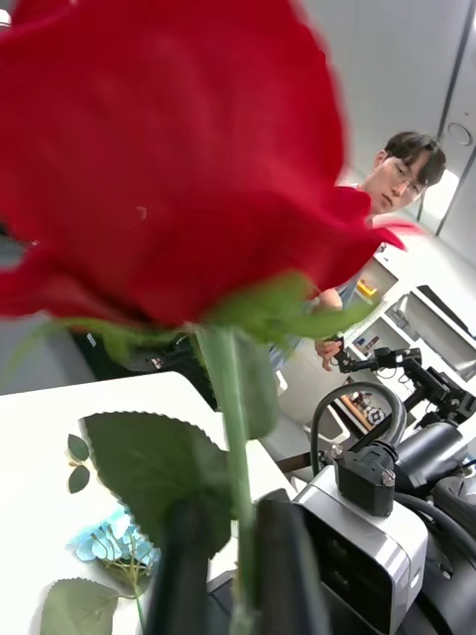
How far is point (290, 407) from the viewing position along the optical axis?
7.524 feet

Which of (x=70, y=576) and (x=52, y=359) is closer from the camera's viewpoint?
(x=70, y=576)

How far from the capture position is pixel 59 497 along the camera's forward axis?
0.505 m

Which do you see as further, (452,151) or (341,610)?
(452,151)

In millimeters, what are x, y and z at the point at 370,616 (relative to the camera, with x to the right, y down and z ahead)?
(51, 114, 147)

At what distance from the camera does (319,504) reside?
152mm

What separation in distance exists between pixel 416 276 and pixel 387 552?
205.66 inches

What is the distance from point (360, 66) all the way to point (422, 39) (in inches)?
30.33

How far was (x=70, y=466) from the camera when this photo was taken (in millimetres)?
554

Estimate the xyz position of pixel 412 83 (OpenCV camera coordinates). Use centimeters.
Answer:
(139.0, -185.0, 303.6)

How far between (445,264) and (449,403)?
4.307m

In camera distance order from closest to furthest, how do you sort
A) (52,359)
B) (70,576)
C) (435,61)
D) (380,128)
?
(70,576) → (52,359) → (435,61) → (380,128)

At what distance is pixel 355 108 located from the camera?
388.9cm

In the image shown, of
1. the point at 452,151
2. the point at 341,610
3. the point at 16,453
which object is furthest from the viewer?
the point at 452,151

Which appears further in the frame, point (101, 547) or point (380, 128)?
point (380, 128)

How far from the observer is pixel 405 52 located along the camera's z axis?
9.250ft

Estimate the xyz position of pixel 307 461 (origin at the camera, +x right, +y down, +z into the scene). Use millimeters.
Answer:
(237, 475, 1277)

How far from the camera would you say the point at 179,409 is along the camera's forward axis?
2.969 ft

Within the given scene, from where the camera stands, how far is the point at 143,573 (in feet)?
1.583

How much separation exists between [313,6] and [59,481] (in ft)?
12.757

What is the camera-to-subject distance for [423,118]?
327.6 cm

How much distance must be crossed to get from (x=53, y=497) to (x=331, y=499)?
469mm

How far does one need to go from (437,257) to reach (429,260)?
9.6 centimetres
